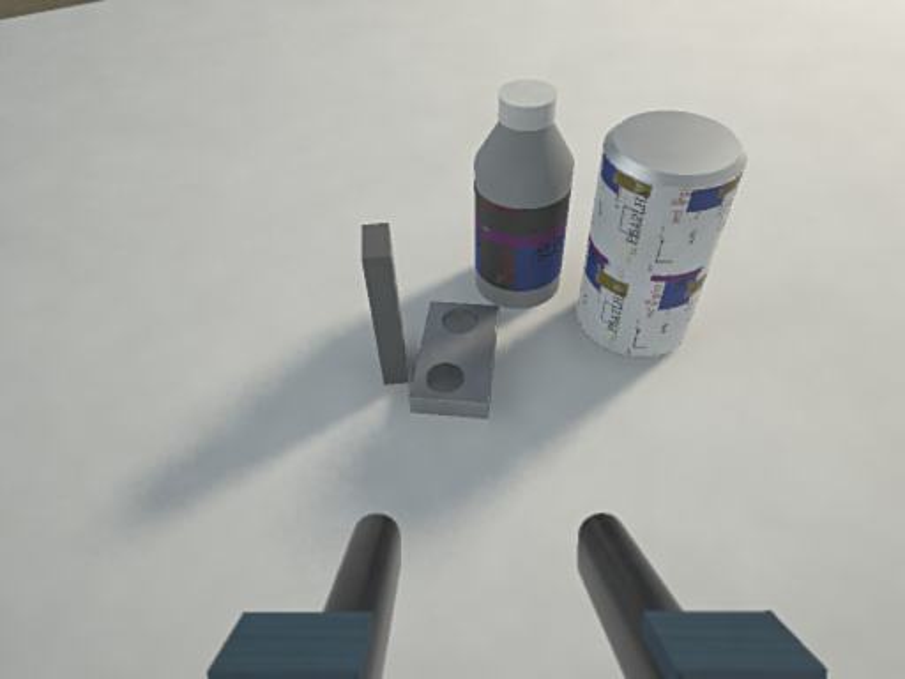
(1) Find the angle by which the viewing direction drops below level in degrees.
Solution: ~47°
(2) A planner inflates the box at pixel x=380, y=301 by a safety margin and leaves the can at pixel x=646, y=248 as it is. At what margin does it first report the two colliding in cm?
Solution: ~10.5 cm
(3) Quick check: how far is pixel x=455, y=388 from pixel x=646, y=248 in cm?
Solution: ~12.6 cm
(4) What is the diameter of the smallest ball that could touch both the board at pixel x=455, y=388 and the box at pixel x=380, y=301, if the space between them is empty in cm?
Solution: ~0.5 cm
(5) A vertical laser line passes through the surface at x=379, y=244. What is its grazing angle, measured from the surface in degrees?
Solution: ~89°
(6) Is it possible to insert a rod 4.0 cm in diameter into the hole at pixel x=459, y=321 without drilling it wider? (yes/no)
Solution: no
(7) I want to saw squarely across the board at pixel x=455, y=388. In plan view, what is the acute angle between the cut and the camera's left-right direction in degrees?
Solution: ~9°
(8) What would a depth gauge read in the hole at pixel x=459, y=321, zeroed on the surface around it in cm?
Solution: ~0.4 cm
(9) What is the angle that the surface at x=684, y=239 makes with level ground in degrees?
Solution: ~90°
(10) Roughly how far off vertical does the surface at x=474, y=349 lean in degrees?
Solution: ~90°
